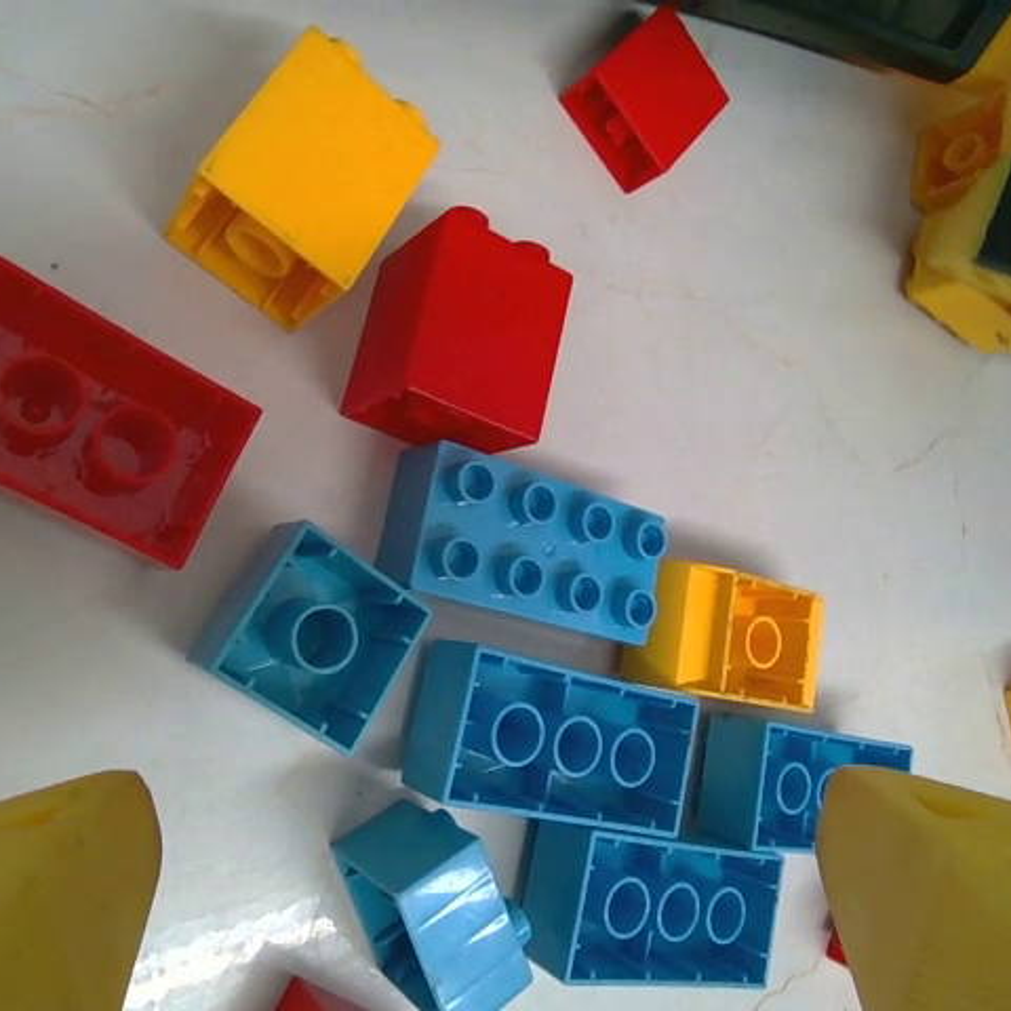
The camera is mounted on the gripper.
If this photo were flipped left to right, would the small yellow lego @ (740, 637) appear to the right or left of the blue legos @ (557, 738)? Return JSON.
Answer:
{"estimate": "left"}
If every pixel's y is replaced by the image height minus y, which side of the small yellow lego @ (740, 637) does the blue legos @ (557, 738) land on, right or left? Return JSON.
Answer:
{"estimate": "left"}
